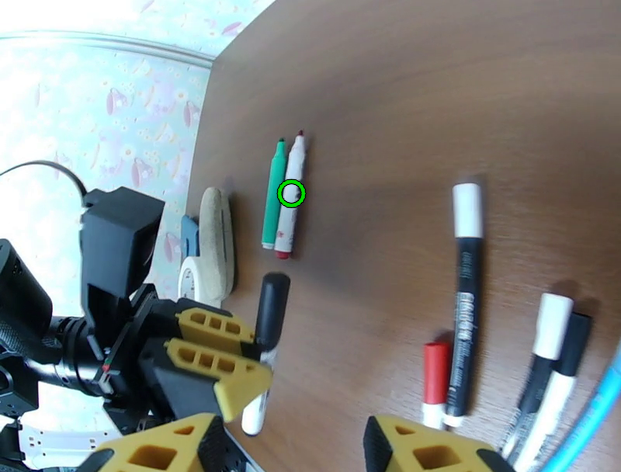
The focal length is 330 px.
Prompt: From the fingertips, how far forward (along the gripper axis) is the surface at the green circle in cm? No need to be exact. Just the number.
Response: 25

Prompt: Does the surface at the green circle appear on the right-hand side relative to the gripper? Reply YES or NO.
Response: NO

